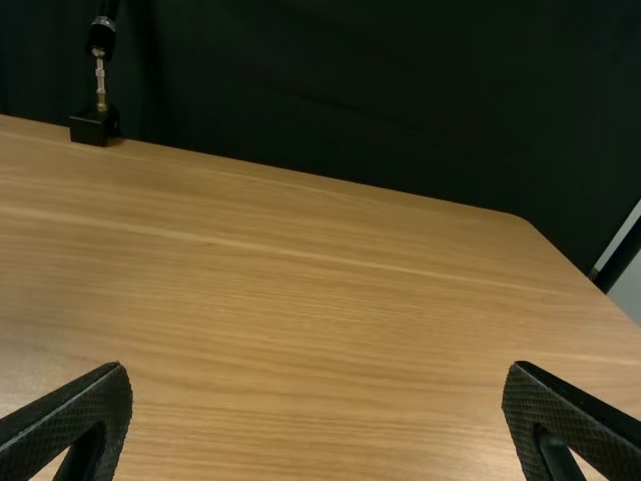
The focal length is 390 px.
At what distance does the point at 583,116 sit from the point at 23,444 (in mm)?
819

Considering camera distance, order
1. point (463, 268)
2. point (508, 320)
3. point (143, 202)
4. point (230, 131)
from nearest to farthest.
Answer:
point (508, 320) → point (143, 202) → point (463, 268) → point (230, 131)

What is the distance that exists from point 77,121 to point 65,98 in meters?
0.168

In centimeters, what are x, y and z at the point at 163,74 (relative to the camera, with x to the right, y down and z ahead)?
(-24.5, -27.4, 62.9)

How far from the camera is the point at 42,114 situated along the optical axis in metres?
0.649

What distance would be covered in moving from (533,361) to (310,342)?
0.214m

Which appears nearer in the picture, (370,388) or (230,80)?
(370,388)

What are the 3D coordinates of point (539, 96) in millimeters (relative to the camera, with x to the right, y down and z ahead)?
(375, -243, 641)

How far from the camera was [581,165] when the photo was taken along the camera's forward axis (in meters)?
0.700

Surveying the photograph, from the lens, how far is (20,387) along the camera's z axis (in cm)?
23.3

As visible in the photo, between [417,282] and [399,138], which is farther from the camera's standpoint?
[399,138]

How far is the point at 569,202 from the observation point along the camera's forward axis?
2.416ft

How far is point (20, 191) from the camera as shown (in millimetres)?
401

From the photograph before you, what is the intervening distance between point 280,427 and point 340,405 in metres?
0.047

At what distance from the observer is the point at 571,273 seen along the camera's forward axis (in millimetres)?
537

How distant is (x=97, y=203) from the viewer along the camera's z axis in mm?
416

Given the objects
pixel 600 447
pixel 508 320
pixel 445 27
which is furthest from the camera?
pixel 445 27

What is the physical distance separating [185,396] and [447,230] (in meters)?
0.427

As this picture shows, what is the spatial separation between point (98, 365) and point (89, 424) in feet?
0.678

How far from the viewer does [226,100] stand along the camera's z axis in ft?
2.130

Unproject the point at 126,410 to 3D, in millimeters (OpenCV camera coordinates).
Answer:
(-46, 41, 95)

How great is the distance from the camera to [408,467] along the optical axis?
24.6 centimetres

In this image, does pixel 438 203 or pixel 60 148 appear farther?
pixel 438 203
